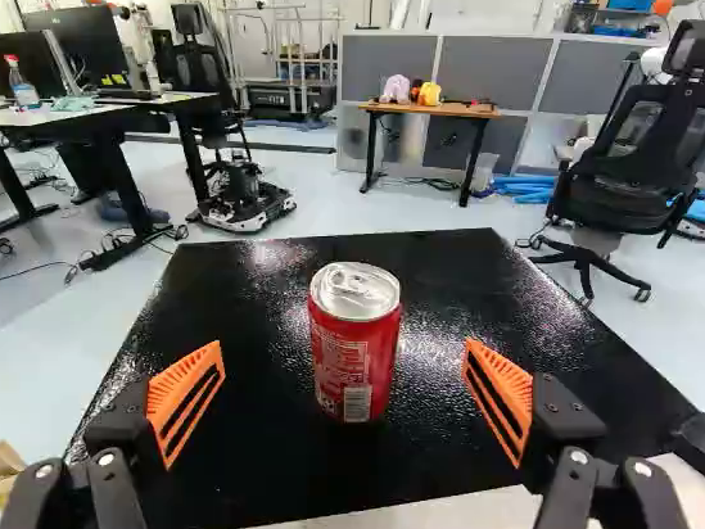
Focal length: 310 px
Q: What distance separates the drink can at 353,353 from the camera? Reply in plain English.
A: The drink can at 353,353 sits about 17.5 centimetres away.
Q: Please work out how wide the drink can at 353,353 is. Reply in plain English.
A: The drink can at 353,353: about 5.2 centimetres.
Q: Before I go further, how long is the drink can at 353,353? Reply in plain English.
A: Looks like 11.1 centimetres.
